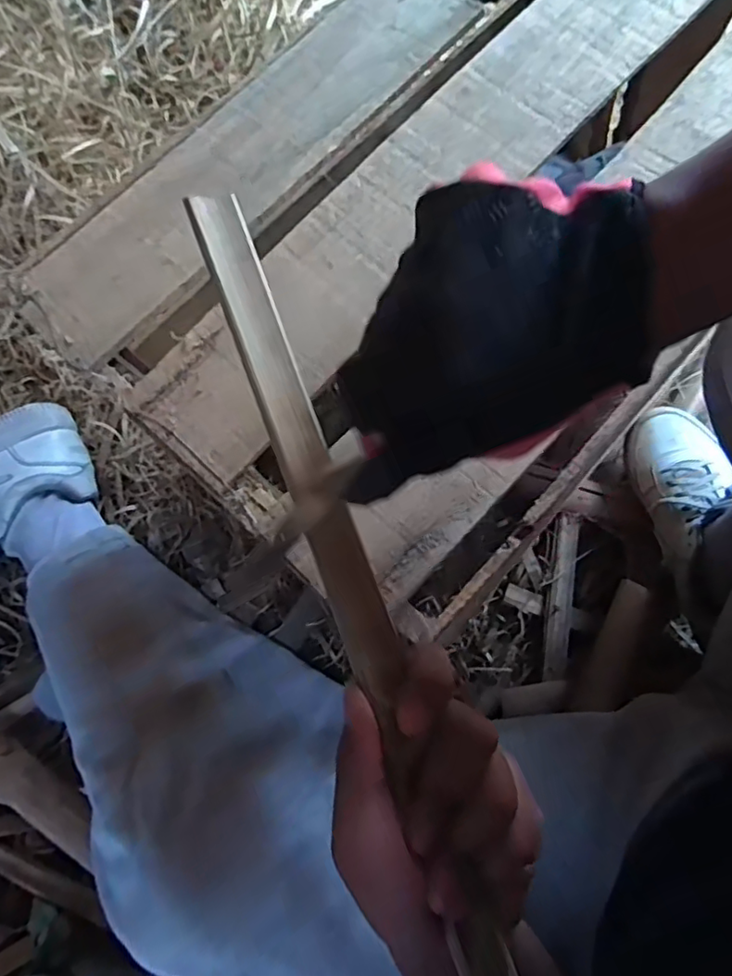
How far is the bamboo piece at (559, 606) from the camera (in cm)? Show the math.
Edges: (567, 513), (553, 680)
Actual size ≈ 18.7 cm
Size in the image = √((567 − 553)² + (680 − 513)²) = 168 px
Focal length ≈ 580 px
Depth = focal length × actual size / size in the image = 580 × 18.7 / 168 = 64.6 cm
